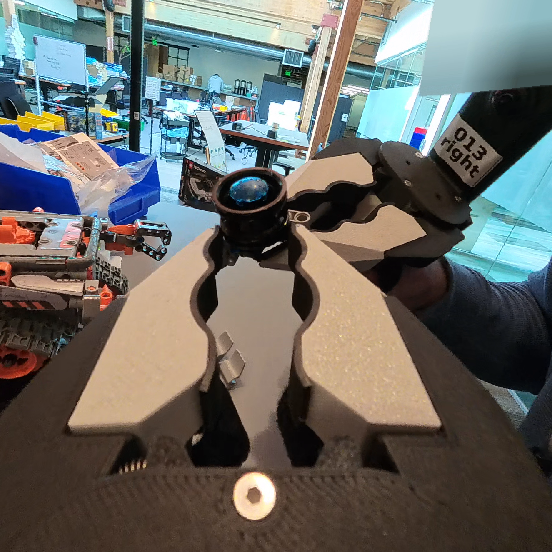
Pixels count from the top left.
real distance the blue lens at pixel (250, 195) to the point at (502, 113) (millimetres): 156
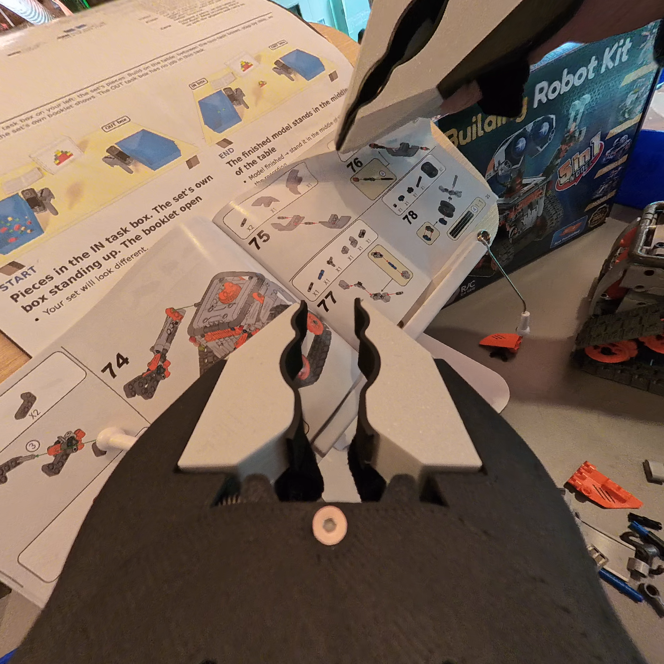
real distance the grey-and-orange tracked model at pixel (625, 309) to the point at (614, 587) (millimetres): 223
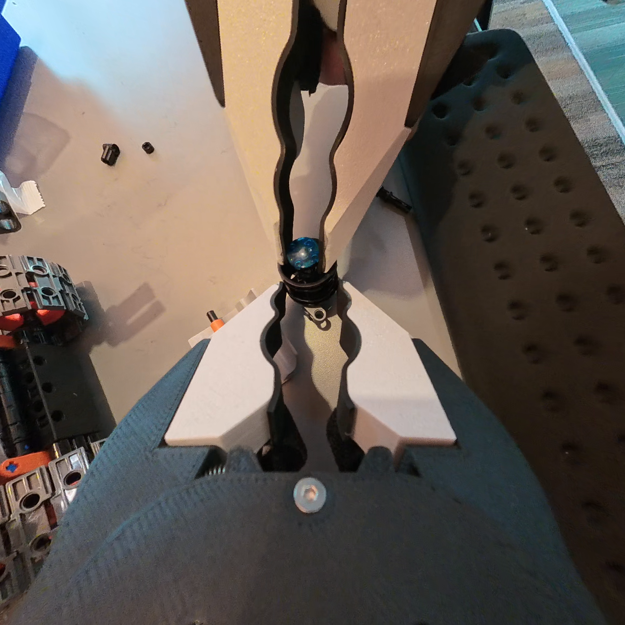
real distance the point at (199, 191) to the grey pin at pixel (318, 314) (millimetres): 131
